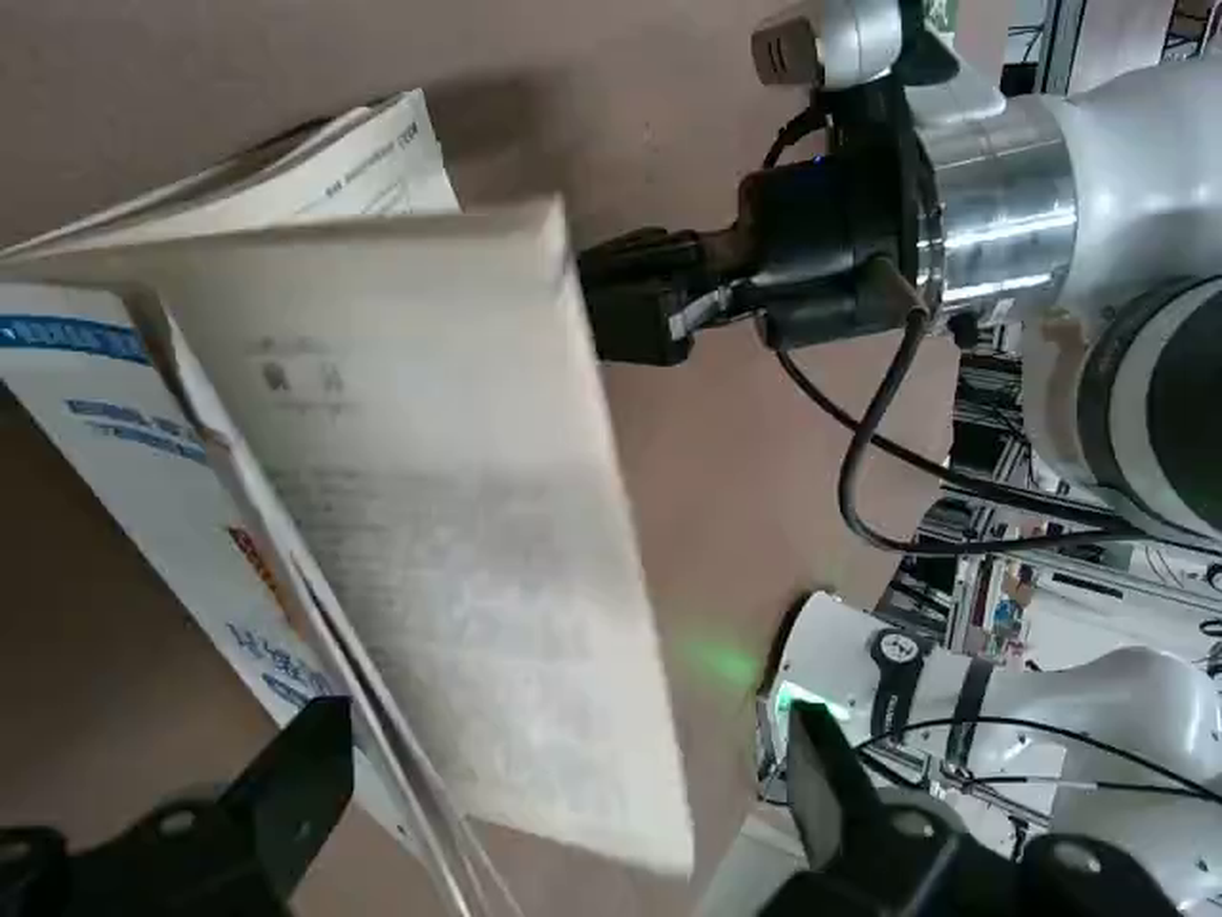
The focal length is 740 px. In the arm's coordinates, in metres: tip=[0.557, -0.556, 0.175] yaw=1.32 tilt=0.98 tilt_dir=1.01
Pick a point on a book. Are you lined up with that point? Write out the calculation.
Book: at (316, 377)
Going straight down, the gripper lands at: (575, 709)
Offset right in the picture ~ -0.025 m
Offset up in the picture ~ 0.072 m
Picture right, in the arm's axes = (cos(yaw), sin(yaw)) = (cos(1.32), sin(1.32)) = (0.248, 0.969)
Picture up, in the arm's axes = (-sin(yaw), cos(yaw)) = (-0.969, 0.248)
Move = offset right * picture right + offset up * picture up = -0.025 * (0.248, 0.969) + 0.072 * (-0.969, 0.248) = (-0.076, -0.006) m
New position = tip + move = (0.557, -0.556) + (-0.076, -0.006) = (0.481, -0.562) m
Length of the move = sqrt((-0.076)**2 + (-0.006)**2) = 0.076 m
Lined up (within 0.02 m)? 0.076 >= 0.02, so no
